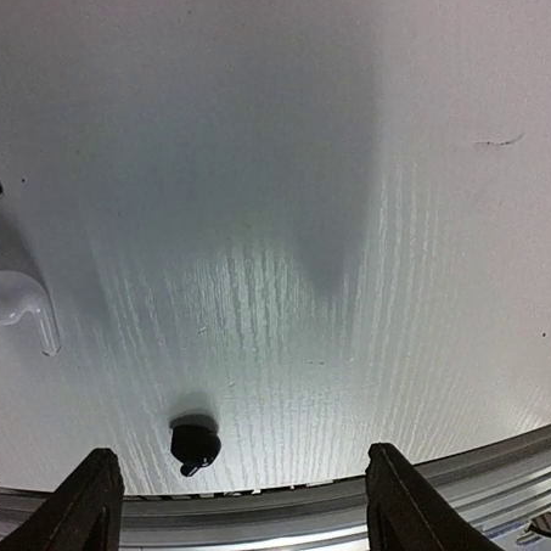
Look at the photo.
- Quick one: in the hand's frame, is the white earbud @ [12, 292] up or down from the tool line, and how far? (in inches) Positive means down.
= -1.3
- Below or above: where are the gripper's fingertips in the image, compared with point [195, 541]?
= above
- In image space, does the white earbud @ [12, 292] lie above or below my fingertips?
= above
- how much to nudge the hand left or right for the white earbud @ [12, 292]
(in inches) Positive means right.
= -2.5
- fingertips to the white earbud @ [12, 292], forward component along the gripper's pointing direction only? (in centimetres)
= 2.9
